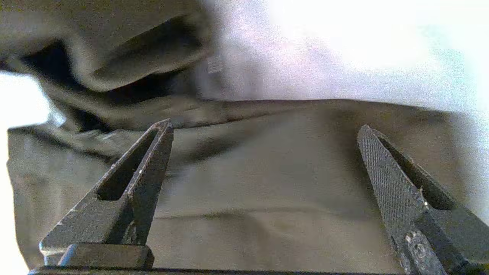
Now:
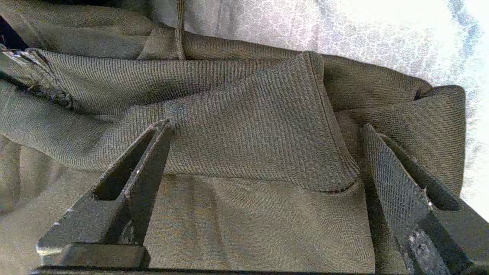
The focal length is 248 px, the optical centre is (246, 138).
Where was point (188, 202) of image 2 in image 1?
[241, 235]
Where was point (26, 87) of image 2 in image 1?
[110, 157]
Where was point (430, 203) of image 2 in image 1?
on the gripper
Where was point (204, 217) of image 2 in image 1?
[256, 247]
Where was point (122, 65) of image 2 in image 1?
[180, 133]
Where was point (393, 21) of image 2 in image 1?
[385, 65]
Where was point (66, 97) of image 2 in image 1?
hidden
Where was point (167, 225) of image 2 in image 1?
[227, 256]
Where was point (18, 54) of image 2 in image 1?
[106, 135]
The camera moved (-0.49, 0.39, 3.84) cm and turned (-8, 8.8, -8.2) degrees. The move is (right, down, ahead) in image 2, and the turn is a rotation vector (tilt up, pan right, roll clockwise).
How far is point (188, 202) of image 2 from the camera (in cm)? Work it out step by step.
Same point in image 1: (241, 235)
Lens distortion: small
Without the rotation = (241, 235) rotated by (8, -8.8, 8.2) degrees = (192, 194)
Parallax in y = 194 - 202 = -8 px, too small to triangulate
Depth by eye ≈ 15.7 cm
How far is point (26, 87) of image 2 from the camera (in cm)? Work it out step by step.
Same point in image 1: (110, 157)
Lens distortion: small
Without the rotation = (110, 157) rotated by (8, -8.8, 8.2) degrees = (56, 98)
Parallax in x = 56 - 26 = 30 px
Pixels from centre = 56 - 246 = -190 px
Depth = (focal length × move right - pixels from centre × move ahead) / parallax = (248 × (-0.49) - (-190) × 3.84) / 30 = (-121.52 - (-729.6)) / 30 = 608.08 / 30 = 20.3 cm
